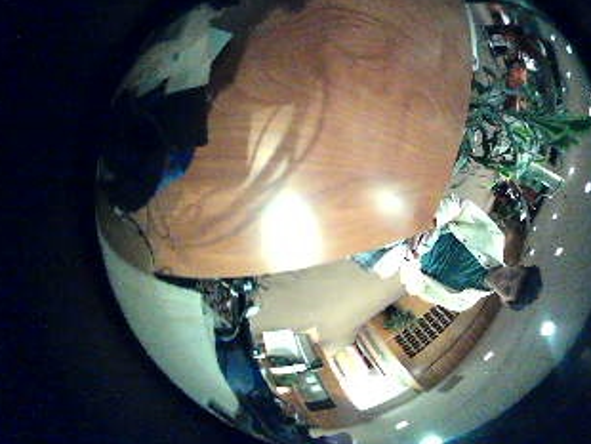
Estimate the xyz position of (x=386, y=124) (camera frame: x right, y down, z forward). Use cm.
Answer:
(7.4, -8.6, 8.9)

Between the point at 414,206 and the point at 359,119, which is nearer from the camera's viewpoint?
the point at 359,119

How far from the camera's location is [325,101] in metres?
0.079

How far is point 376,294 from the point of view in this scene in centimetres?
233.5

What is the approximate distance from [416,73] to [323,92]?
0.105 metres

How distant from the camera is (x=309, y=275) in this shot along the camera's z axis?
1479 mm

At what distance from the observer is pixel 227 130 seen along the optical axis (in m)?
0.087

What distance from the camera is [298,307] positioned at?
186.8cm

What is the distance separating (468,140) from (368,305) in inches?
131.51

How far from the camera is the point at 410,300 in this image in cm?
304.9

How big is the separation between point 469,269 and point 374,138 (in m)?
0.725

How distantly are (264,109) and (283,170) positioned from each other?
0.046 metres

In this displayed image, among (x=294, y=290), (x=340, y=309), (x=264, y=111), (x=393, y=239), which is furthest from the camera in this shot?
(x=340, y=309)

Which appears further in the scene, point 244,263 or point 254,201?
point 244,263

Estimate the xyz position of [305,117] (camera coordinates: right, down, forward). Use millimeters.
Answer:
(2, -72, 86)

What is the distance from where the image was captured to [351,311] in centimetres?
249.1

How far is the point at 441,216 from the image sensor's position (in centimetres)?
38.4

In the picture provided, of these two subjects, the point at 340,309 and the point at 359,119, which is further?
the point at 340,309

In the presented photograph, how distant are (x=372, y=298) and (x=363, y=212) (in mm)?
3022

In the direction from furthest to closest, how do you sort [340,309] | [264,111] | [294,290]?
[340,309] → [294,290] → [264,111]

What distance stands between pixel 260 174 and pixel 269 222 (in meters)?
0.043

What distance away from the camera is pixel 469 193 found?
1.150 metres

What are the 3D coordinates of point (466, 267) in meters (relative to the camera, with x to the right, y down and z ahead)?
(0.667, 0.253, 0.310)
